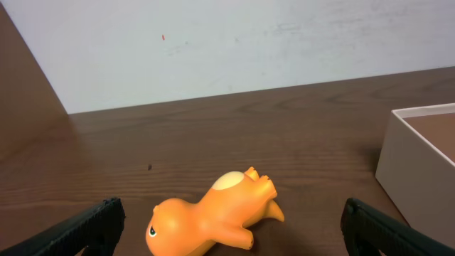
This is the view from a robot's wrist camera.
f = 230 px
Robot, how far forward along the gripper's axis is the yellow toy from your fingertips?
8.3 cm.
My hand camera: how far up or down to the yellow toy from my aim?
Down: 10.7 cm.
so is the yellow toy left of the tool tip or what
Yep.
